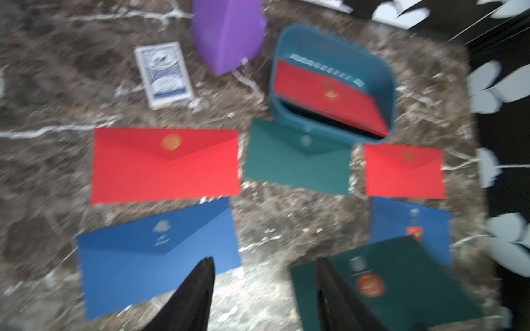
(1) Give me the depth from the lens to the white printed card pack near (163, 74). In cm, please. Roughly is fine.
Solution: 30
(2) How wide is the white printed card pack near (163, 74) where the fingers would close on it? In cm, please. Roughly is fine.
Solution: 7
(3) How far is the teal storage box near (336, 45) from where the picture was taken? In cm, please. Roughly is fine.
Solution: 34
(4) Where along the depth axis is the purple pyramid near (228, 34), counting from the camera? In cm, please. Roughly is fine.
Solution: 27
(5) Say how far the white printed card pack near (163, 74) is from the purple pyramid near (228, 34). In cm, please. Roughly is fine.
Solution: 12
